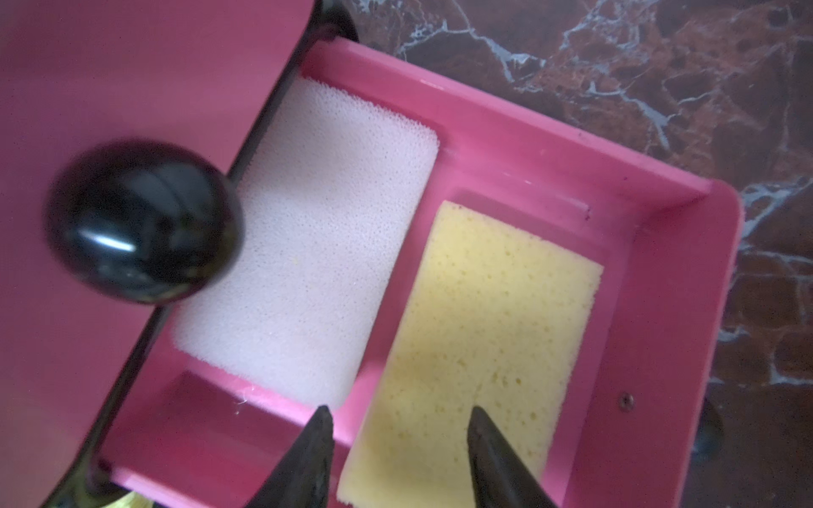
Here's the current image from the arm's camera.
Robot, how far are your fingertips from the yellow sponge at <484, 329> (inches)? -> 1.8
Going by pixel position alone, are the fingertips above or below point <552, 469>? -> above
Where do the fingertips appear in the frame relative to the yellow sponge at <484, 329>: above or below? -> below
